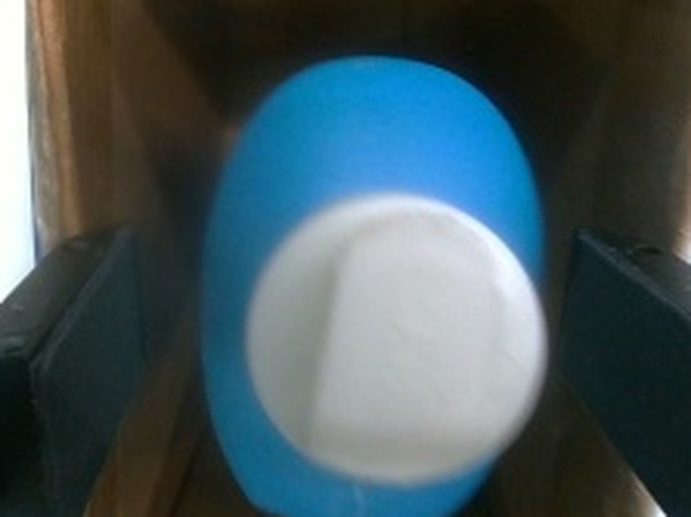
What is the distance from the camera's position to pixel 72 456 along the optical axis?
0.071 metres

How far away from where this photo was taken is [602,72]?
12.8 cm

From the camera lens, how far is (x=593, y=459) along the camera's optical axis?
0.341 ft

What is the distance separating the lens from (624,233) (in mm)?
101

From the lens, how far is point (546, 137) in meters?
0.155

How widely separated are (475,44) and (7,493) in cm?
20.6

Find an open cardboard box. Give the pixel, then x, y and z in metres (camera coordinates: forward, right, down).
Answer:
(106, 85), at (0.112, -0.041, -0.030)

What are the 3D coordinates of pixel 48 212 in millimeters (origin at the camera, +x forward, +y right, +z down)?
(83, -38, -6)

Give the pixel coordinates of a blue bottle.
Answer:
[373,162]

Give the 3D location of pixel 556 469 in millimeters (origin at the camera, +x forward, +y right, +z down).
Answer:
(130, 39, 39)

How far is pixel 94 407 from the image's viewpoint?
0.254 feet

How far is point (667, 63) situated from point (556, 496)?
0.082 metres

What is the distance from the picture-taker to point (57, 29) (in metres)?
0.088

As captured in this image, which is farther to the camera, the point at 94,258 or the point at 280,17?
the point at 280,17

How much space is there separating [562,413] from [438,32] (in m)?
0.168

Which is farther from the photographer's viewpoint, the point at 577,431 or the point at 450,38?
the point at 450,38

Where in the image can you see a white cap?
(395, 342)

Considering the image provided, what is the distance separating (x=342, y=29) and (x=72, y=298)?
197mm

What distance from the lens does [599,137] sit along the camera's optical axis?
5.05 inches

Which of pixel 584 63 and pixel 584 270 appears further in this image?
pixel 584 63
